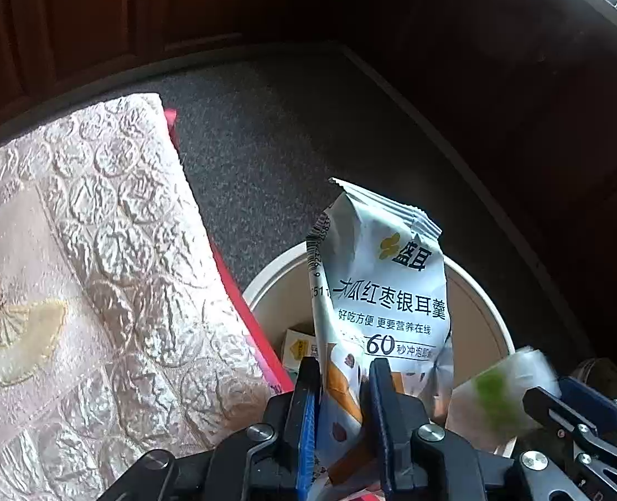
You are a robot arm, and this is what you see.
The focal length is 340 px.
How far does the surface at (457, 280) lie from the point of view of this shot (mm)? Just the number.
291
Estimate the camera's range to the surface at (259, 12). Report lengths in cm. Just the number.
105.6
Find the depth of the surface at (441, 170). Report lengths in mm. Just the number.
1083
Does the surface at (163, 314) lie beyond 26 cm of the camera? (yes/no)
No.
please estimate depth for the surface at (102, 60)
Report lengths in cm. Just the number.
86.6
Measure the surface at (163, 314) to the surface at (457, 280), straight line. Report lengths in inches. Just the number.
9.9
